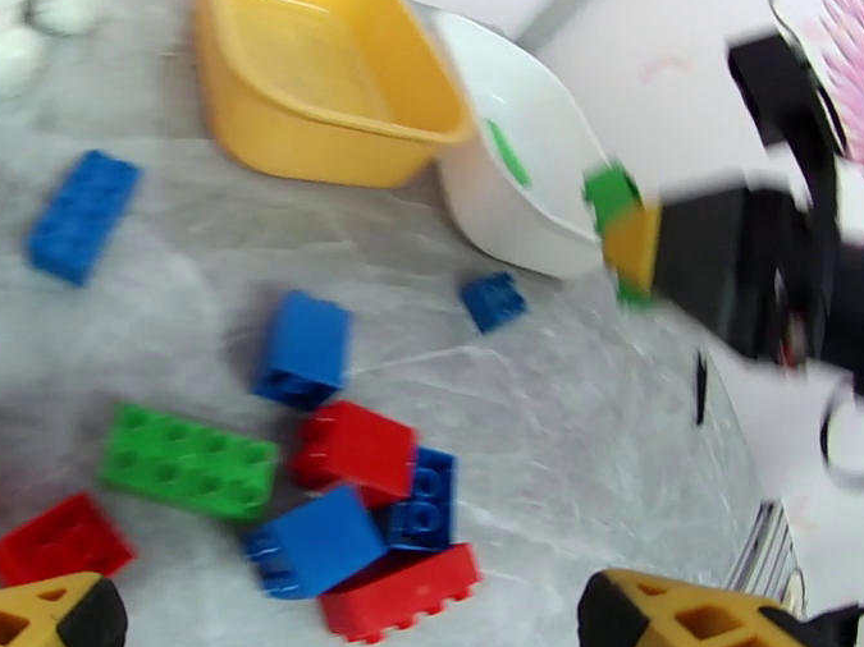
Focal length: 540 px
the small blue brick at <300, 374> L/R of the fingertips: left
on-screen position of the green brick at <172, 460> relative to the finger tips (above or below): above
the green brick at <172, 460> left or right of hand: left
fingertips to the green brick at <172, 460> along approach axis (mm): 88
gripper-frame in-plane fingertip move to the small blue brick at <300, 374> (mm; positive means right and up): [-24, -25]
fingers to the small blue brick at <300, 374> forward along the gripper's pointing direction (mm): 129
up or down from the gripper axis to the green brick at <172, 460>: down
